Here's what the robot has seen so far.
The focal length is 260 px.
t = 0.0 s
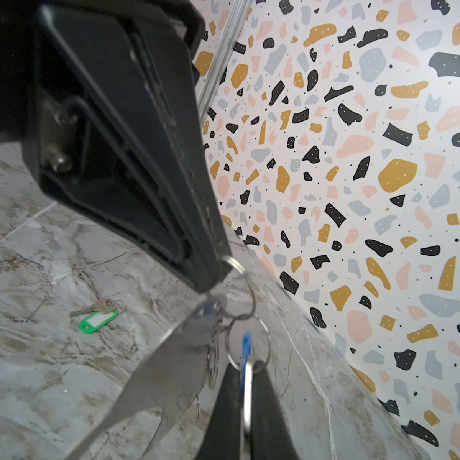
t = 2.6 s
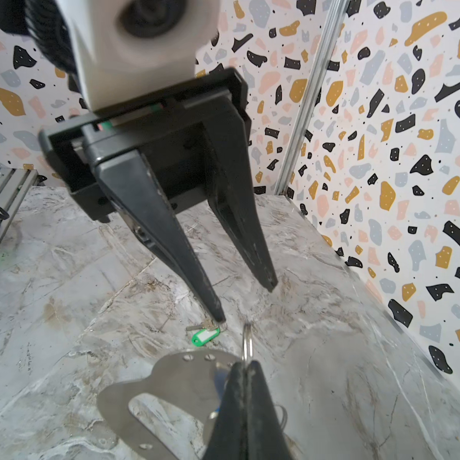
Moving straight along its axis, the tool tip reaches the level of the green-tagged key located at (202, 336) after 231mm.
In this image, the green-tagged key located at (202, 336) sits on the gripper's left.
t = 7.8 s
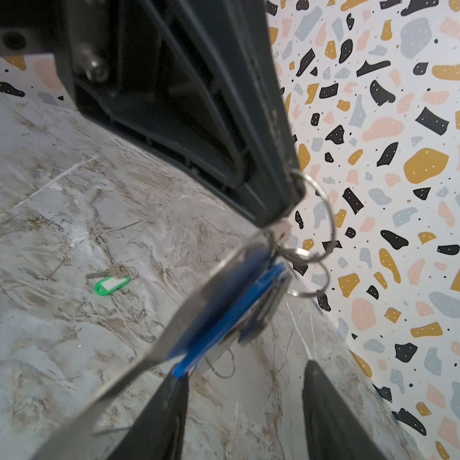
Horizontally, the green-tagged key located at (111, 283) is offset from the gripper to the left.
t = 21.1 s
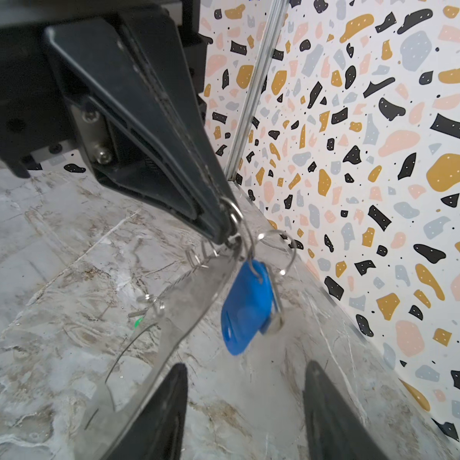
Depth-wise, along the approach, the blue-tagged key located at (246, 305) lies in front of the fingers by 12mm.
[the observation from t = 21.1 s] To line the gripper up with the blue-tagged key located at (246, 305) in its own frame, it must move 20mm up.
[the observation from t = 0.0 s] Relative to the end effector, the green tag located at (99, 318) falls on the left.
